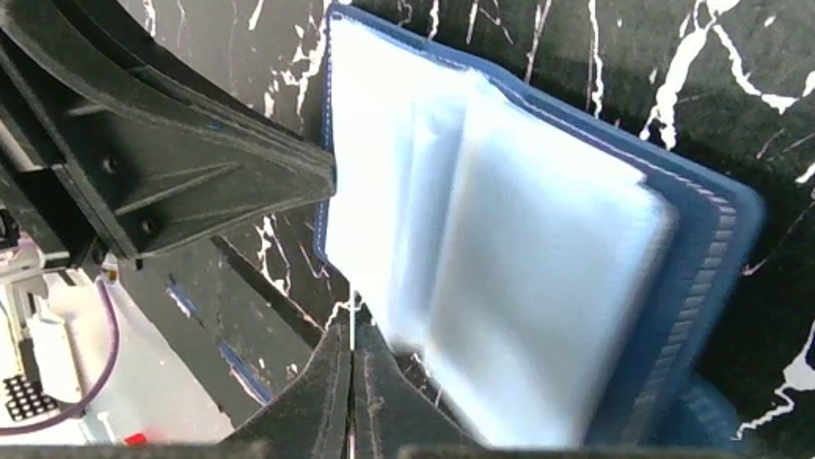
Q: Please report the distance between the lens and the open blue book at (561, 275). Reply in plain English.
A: Somewhere near 13.6 cm.
